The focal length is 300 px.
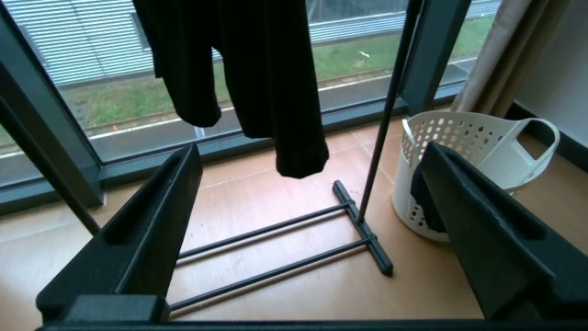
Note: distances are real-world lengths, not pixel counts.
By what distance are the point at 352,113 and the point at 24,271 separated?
152.1 centimetres

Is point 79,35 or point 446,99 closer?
point 79,35

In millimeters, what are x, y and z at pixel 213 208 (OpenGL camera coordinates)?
(-318, -182, -1252)

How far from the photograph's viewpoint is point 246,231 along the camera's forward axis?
1170 mm

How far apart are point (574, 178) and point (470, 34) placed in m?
0.848

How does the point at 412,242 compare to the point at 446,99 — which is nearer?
the point at 412,242

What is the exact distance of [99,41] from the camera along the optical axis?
1.042 metres

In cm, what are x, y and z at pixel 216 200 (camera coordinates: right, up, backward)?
(-31.3, -15.4, -128.0)

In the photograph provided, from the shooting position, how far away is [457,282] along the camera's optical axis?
102.8 cm

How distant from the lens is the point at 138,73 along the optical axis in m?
1.143

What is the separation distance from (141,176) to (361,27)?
1.189 metres

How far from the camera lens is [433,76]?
58.20 inches

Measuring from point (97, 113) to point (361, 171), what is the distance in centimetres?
114.4

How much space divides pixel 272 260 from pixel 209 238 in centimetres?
26.2

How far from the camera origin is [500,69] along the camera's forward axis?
4.552ft

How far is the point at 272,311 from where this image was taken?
3.209 ft

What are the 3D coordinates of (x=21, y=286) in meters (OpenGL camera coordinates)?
(-0.929, -0.423, -1.031)

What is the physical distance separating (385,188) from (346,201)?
237 mm

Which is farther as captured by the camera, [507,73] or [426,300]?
[507,73]

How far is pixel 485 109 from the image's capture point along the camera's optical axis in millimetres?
1505

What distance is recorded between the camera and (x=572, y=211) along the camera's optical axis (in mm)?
1221
